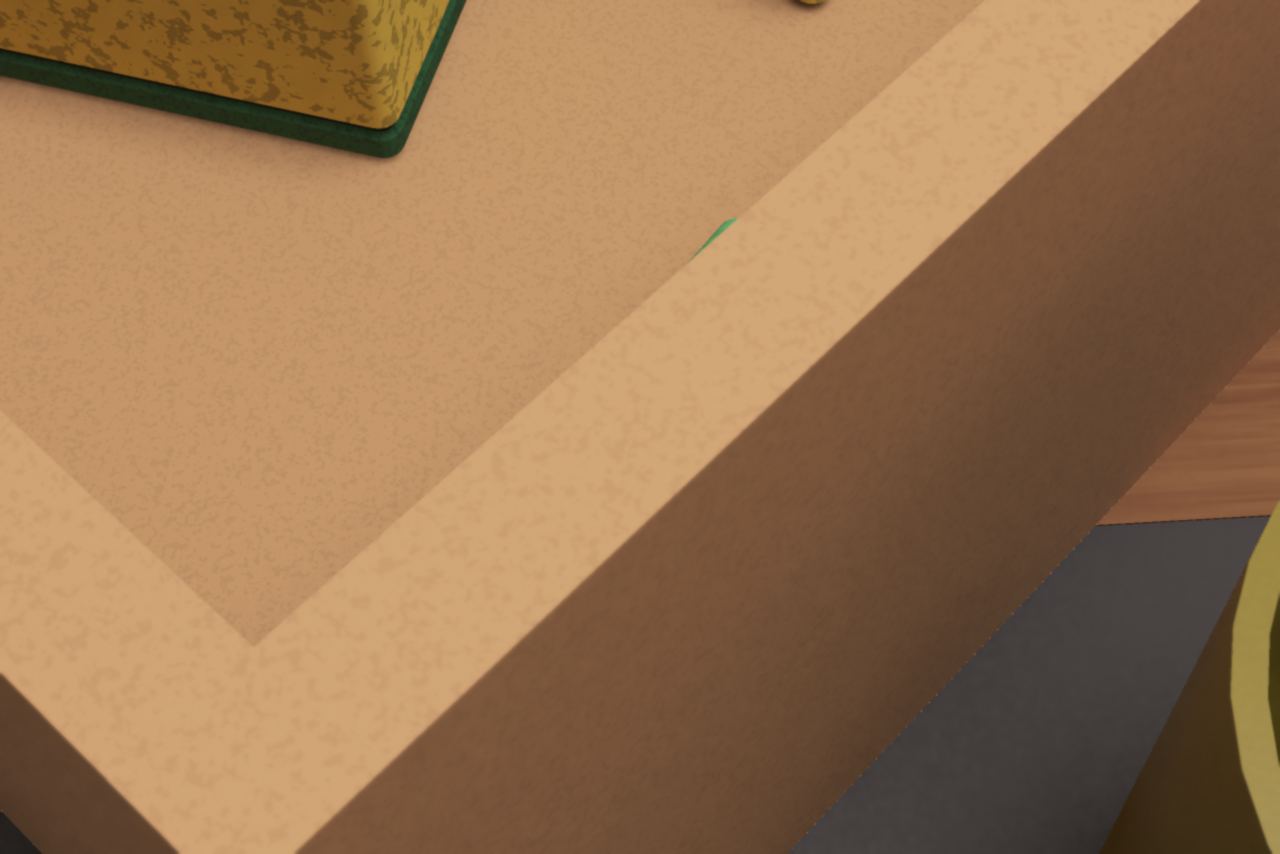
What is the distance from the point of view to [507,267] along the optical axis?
1.013 feet

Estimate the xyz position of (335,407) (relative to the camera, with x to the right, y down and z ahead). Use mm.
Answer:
(-43, -3, 296)

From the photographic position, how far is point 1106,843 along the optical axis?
0.235m

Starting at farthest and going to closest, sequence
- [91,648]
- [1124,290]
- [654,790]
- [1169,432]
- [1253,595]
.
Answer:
[1169,432]
[1124,290]
[654,790]
[1253,595]
[91,648]

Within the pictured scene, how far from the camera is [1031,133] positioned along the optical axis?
17.2cm

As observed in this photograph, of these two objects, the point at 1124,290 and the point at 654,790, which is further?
the point at 1124,290

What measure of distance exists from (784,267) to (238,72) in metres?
0.166

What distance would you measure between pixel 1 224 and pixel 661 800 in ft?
0.529

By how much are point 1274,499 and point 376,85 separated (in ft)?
0.458

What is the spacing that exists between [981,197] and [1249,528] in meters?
0.137

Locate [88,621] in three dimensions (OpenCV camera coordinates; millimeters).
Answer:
(-39, 14, 150)

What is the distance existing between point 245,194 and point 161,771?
0.604 feet

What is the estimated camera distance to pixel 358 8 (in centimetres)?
29.0

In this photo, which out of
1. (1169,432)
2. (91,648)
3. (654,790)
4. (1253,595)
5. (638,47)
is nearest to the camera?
(91,648)

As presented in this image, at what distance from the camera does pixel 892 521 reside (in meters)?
0.206

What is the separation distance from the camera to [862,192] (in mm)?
169

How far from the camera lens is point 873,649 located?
9.17 inches

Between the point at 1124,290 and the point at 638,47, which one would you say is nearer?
the point at 1124,290

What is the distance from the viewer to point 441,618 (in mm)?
149

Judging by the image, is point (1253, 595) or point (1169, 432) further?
point (1169, 432)

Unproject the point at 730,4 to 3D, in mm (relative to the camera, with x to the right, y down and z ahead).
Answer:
(14, -67, 335)

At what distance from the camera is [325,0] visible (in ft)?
0.952

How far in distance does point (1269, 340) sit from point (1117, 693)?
0.062 meters
